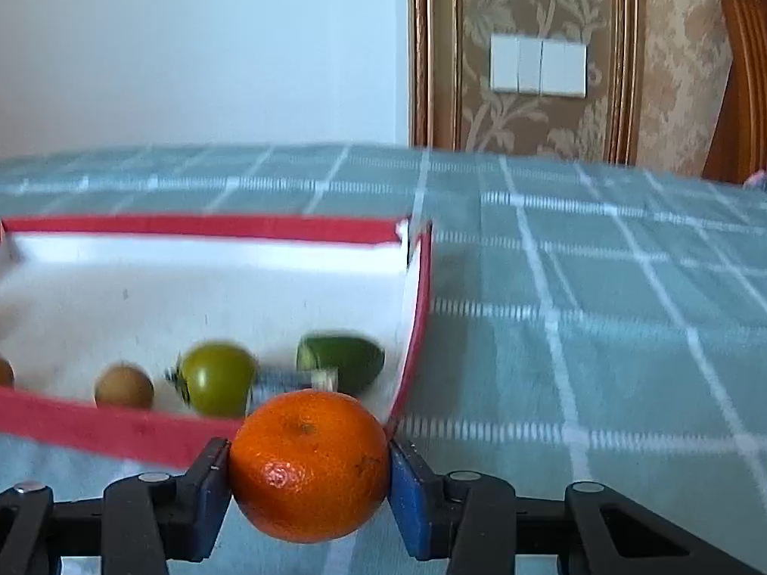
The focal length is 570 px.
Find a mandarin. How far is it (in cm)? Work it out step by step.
Position in the image: (311, 466)
Edge pixels: (228, 461), (389, 459)
Size in the image = sqrt((389 - 228)**2 + (461 - 459)**2) = 161 px
Actual size ~ 3.4 cm
Depth = focal length * actual size / size in the image = 570 * 3.4 / 161 = 12.0 cm
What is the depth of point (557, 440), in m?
0.219
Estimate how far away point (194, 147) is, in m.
0.709
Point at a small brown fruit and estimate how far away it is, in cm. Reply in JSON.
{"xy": [123, 386], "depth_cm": 22.9}
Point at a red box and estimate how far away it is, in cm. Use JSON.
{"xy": [133, 428], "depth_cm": 20.2}
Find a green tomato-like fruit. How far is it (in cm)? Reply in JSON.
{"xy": [220, 375], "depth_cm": 22.7}
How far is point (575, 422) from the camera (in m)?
0.228
